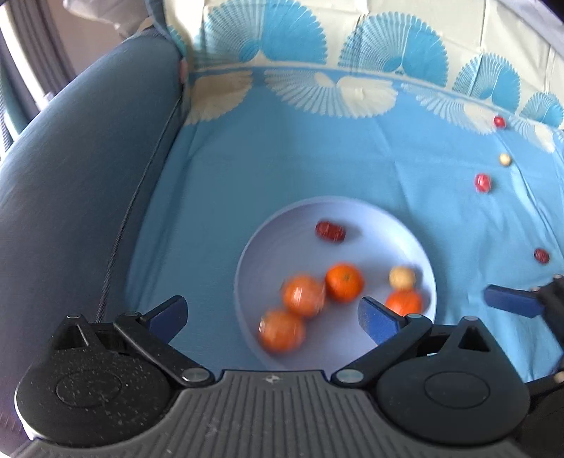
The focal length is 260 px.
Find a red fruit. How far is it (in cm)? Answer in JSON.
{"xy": [482, 180], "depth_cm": 29.8}
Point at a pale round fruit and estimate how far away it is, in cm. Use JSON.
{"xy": [402, 277], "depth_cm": 23.0}
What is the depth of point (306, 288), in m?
0.216
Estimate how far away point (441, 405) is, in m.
0.042
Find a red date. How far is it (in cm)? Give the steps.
Location: (328, 231)
Edge pixels: (315, 226), (345, 236)
Size in pixels = sqrt((345 - 315)^2 + (236 - 226)^2) = 32 px
Real size ≈ 3.2 cm
Depth = focal length * real size / size in pixels = 260 * 3.2 / 32 = 26.0 cm
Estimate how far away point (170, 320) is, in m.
0.110
